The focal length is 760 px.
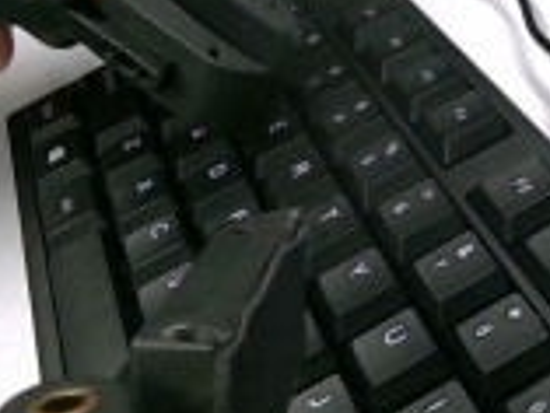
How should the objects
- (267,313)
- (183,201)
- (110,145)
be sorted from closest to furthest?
(267,313) < (183,201) < (110,145)

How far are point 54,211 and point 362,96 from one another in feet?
0.291

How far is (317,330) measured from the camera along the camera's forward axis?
159mm

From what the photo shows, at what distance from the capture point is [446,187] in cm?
17.3

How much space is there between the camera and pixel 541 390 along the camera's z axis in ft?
0.423

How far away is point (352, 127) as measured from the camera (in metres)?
0.193

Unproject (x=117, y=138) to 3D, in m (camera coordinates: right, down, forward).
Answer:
(-0.043, -0.020, 0.230)

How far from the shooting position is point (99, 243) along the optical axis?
0.668 ft

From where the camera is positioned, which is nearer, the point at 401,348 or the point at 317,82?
the point at 401,348

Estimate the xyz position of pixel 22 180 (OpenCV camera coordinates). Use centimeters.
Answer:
(-7.1, -0.8, 23.9)

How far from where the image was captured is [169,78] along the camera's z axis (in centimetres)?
18.8

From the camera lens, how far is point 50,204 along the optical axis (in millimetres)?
222

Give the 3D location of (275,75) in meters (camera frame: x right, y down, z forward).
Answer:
(0.001, -0.033, 0.195)

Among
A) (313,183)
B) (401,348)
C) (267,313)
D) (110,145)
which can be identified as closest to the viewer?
(267,313)

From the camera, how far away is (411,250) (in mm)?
164

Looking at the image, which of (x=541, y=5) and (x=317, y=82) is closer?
(x=317, y=82)

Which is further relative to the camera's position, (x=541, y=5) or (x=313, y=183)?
(x=541, y=5)

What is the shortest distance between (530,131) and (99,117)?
0.130 metres

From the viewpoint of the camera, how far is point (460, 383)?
5.39 inches

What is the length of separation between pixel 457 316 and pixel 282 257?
0.247ft

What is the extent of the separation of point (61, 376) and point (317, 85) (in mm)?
96

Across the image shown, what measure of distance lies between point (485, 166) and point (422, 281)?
0.035 m
